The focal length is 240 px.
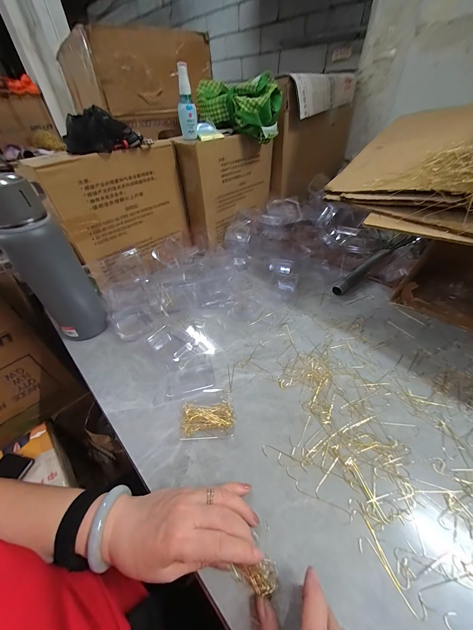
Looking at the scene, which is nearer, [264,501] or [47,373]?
[264,501]

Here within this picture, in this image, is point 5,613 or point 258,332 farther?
point 258,332

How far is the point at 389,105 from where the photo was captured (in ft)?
2.401

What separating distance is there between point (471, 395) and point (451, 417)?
0.062 meters

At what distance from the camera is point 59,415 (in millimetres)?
707

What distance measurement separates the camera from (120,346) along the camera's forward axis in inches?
17.71

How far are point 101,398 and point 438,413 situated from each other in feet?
1.653

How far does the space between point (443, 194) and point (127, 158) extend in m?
0.554

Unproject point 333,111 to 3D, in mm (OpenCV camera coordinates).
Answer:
(288, -605, 703)

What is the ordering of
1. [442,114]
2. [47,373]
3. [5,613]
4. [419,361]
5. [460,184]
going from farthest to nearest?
[47,373]
[442,114]
[419,361]
[460,184]
[5,613]

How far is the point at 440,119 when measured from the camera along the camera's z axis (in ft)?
1.594

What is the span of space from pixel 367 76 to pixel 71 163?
34.87 inches

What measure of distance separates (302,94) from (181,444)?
32.06 inches

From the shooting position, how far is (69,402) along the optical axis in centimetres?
70.5

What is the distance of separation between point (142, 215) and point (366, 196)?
47.0 cm

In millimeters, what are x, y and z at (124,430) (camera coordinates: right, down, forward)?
(-160, 164, 337)

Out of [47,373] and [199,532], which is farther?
[47,373]

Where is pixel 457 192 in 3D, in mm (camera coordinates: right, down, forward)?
(313, -173, 334)

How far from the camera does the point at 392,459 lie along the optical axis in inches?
11.68

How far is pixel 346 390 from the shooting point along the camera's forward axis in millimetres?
367

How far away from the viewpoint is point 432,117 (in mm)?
494

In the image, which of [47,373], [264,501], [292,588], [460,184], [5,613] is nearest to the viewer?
[5,613]

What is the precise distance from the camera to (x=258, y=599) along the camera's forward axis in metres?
0.213
